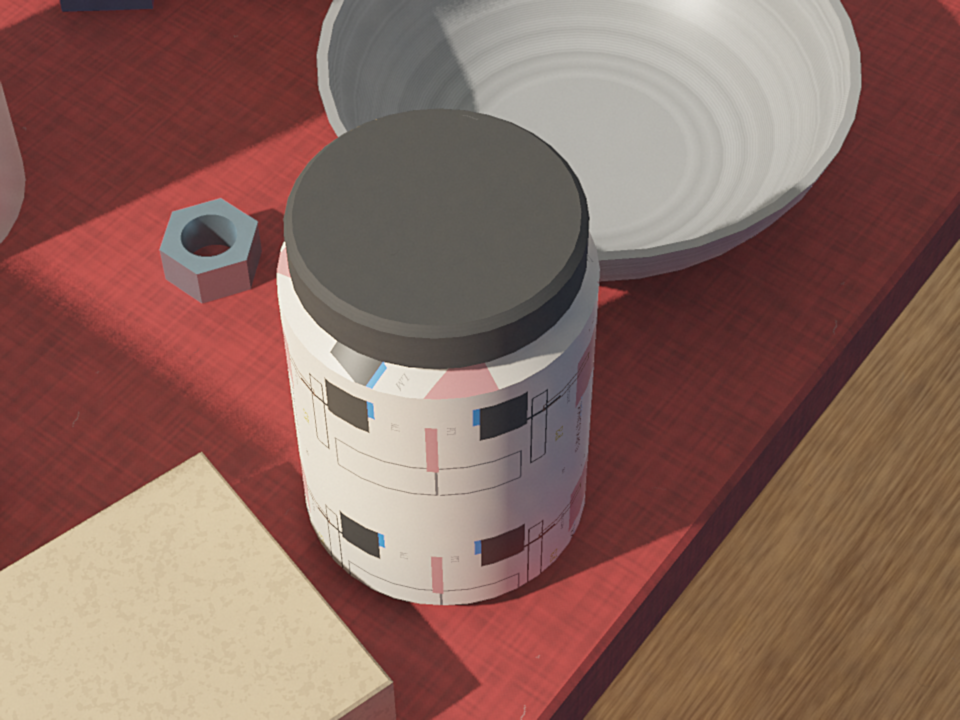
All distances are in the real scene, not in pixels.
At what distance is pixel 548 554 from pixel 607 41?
197 mm

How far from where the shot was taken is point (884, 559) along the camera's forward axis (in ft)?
4.62

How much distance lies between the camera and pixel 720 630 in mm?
1375

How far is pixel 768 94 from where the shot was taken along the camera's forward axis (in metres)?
0.60

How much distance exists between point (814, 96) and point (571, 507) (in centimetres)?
16.2

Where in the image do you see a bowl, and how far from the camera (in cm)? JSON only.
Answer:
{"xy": [623, 102], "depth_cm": 61.8}

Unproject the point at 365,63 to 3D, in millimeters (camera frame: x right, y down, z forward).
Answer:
(-35, -90, 597)

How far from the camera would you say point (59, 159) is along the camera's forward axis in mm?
610

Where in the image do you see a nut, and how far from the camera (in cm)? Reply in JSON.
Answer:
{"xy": [207, 232], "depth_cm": 58.4}

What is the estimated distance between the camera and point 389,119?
460mm

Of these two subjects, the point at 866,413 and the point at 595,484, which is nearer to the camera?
the point at 595,484

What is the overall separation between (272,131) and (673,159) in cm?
12.5

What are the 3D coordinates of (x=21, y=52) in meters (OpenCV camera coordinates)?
(-0.148, -0.100, 0.639)

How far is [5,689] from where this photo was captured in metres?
0.47

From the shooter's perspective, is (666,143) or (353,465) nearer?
(353,465)

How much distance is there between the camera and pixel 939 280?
1.57 m

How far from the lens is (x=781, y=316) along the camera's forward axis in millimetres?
571

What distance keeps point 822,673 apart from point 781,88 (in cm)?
82.2
